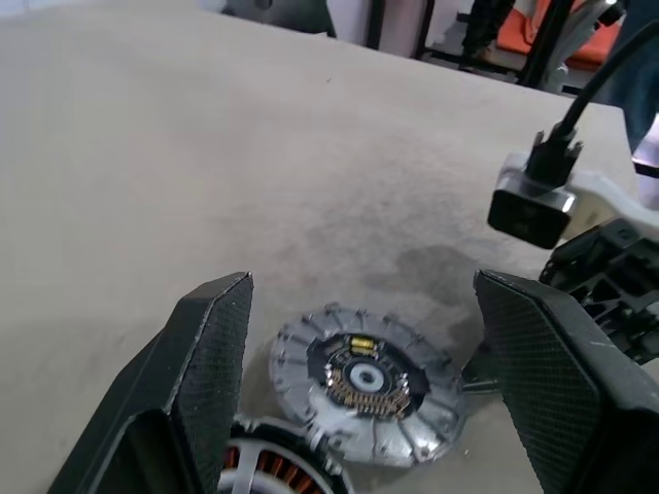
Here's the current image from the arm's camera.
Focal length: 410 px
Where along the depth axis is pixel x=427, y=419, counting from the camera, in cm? around 16.3 cm
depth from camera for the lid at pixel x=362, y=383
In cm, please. around 17.2 cm
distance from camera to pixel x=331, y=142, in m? around 0.354 m
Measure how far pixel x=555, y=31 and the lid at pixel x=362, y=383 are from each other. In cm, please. around 127.8 cm
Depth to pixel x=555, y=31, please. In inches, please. around 42.7 in
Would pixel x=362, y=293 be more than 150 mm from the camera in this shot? yep
